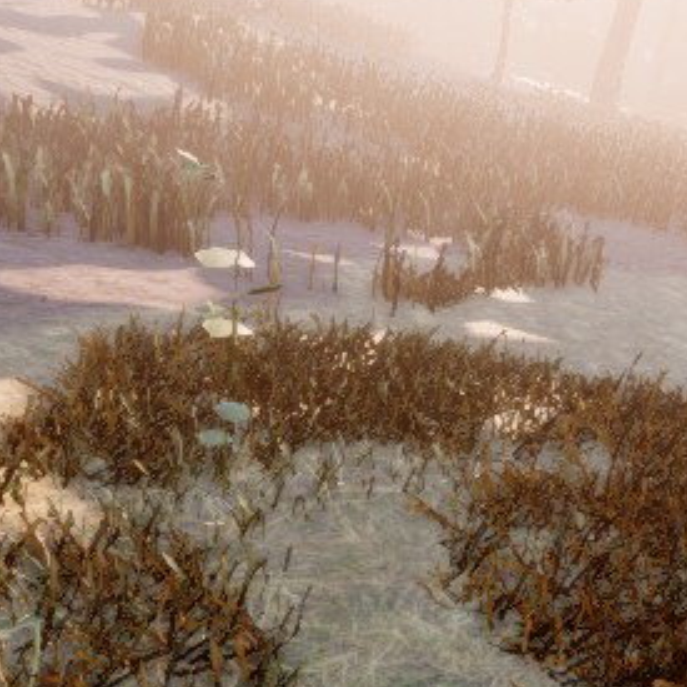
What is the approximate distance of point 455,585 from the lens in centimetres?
501

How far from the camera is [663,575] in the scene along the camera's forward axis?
514cm

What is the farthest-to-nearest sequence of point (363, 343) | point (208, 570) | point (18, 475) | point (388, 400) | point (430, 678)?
point (363, 343) → point (388, 400) → point (18, 475) → point (208, 570) → point (430, 678)

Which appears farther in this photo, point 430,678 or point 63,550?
point 63,550

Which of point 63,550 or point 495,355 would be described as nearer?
point 63,550

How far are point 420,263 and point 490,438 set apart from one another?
320 inches

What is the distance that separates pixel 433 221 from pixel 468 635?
13.4 metres

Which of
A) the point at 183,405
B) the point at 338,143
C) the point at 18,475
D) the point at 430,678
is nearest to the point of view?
the point at 430,678

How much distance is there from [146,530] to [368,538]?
4.68 feet

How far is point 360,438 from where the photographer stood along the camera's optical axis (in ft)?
22.8

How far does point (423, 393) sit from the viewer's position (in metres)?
7.80

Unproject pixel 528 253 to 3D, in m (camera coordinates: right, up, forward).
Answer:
(3.55, 1.68, 14.82)

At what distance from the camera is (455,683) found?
13.6 feet

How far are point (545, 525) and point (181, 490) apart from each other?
2.64 meters

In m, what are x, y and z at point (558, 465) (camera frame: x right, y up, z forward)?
(1.91, -1.09, 6.77)

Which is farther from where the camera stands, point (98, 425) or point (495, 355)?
point (495, 355)

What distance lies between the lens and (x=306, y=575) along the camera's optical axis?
510 centimetres

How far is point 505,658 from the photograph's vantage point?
4.33 meters

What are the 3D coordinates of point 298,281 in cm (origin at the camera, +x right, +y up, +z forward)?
(-54, 87, 1214)

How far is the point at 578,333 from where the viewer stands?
1110 cm

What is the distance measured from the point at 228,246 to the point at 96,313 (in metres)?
4.55

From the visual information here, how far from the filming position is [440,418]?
7030 mm

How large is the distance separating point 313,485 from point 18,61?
18967 millimetres
